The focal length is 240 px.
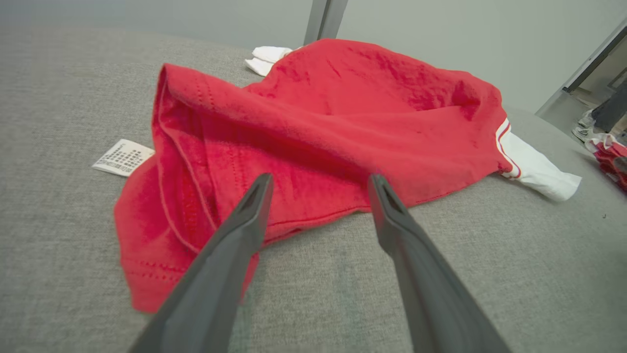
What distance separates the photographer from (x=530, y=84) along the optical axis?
84.5 cm

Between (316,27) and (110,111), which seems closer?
(110,111)

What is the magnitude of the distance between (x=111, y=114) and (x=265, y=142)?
4.81 inches

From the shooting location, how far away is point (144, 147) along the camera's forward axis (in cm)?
15.2

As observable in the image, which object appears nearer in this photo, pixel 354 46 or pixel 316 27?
pixel 354 46

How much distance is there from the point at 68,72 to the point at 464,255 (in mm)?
341

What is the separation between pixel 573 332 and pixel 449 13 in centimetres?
72.3

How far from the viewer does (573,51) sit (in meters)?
0.777

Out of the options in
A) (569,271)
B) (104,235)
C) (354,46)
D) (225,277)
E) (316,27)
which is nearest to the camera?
(225,277)

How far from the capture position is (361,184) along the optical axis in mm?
164

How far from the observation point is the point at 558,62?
2.619ft

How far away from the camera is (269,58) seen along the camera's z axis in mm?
292

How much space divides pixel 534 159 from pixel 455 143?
0.368 feet

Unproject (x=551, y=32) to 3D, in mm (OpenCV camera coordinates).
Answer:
(740, -419, 712)

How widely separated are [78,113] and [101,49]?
11.0 centimetres

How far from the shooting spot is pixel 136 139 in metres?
0.156

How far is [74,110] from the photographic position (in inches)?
6.26

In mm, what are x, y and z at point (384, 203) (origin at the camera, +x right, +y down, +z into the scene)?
(25, 13, 86)

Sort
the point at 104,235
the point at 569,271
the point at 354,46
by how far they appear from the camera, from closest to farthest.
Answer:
the point at 104,235 < the point at 569,271 < the point at 354,46

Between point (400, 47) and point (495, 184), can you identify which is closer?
point (495, 184)

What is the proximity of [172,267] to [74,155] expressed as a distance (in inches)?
4.02

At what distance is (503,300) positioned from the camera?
151 millimetres

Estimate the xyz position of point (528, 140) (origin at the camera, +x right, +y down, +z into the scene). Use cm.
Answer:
(31.3, -3.7, 34.4)
